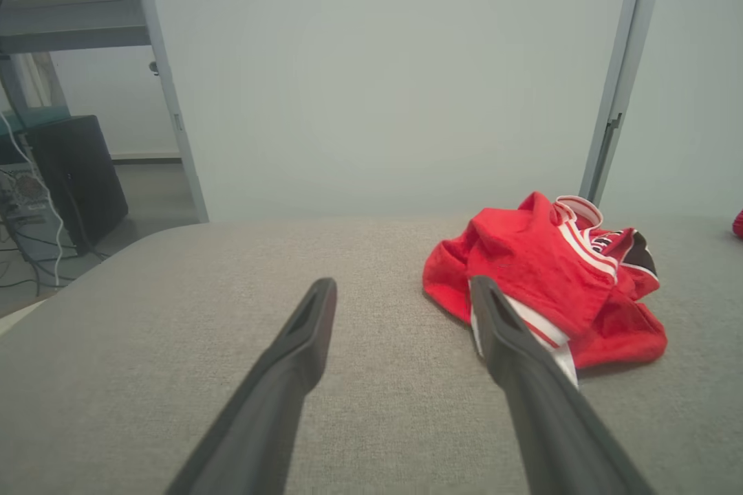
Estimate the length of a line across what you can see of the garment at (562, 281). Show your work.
Real size ≈ 18.4 cm
Edge pixels: (466, 227), (666, 340)
Apparent size = √((666 - 466)² + (340 - 227)²) = 230 px
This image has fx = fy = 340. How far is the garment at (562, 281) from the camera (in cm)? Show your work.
Depth = focal length × real size / apparent size = 340 × 18.4 / 230 = 27.2 cm
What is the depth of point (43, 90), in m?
2.28
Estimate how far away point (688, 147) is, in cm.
82.4
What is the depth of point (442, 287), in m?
0.32
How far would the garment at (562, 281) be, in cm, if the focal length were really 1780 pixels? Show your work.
Depth = focal length × real size / apparent size = 1780 × 18.4 / 230 = 142.4 cm
